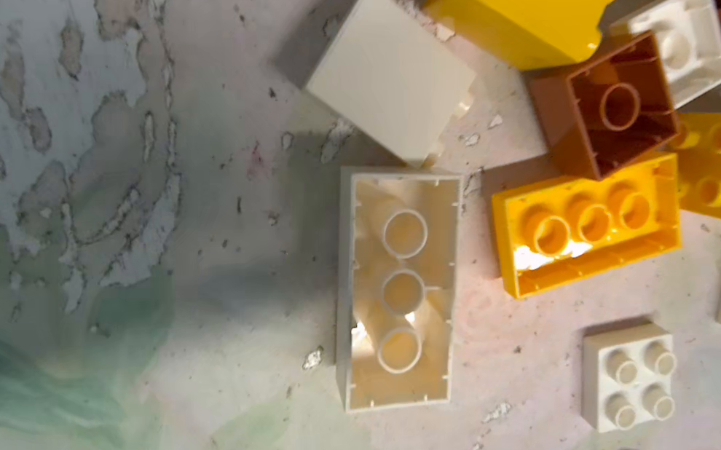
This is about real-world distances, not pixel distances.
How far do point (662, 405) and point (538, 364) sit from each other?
0.05 meters

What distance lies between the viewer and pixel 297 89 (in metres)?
0.14

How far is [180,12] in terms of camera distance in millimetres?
131

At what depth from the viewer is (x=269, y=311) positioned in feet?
0.51

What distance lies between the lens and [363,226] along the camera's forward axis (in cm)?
13.2

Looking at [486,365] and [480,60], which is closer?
[480,60]

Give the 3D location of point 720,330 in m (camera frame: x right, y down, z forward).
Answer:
(0.148, 0.040, 0.195)

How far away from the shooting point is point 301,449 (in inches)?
6.58

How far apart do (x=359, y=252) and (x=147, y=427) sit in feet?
0.27

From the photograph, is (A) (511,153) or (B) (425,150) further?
(A) (511,153)

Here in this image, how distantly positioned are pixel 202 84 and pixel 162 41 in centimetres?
1.4

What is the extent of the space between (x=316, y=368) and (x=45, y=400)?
7.6 centimetres

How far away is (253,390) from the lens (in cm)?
15.9

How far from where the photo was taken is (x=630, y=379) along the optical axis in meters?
0.18

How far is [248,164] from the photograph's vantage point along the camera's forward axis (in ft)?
0.47

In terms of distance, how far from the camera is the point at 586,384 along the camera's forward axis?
18.2 centimetres

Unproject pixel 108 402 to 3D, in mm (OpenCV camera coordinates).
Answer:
(-73, 47, 151)

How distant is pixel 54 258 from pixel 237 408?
66 millimetres

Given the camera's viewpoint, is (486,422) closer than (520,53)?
No

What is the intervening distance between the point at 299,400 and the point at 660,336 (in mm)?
133

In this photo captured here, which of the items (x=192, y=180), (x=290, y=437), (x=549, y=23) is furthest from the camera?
(x=290, y=437)

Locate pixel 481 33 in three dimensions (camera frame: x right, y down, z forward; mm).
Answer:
(35, -52, 137)

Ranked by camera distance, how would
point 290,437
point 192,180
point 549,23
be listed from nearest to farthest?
point 549,23 < point 192,180 < point 290,437
